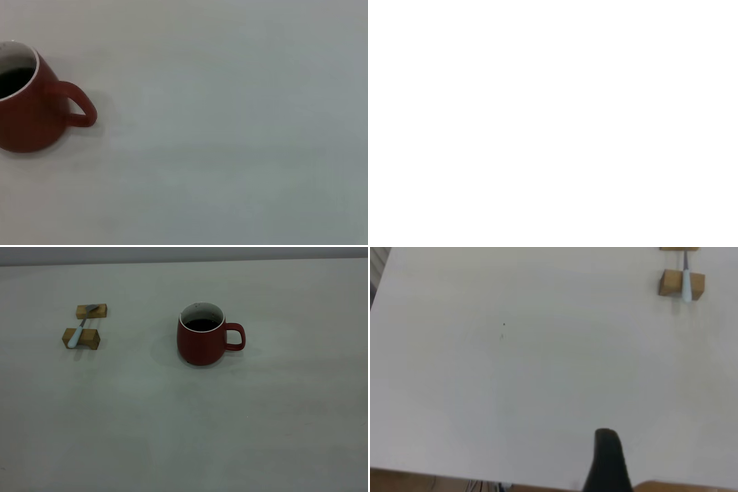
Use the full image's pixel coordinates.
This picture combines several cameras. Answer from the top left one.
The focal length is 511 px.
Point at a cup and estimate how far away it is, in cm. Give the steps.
Location: (19, 106)
Endpoints: (37, 51), (37, 151)
Apparent span = 151 - 51 = 100 px
Actual span: about 10.8 cm
Depth = focal length * actual span / apparent span = 511 * 10.8 / 100 = 55.2 cm
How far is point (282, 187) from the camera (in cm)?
54.8
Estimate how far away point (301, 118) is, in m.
0.59
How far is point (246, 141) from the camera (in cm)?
57.7
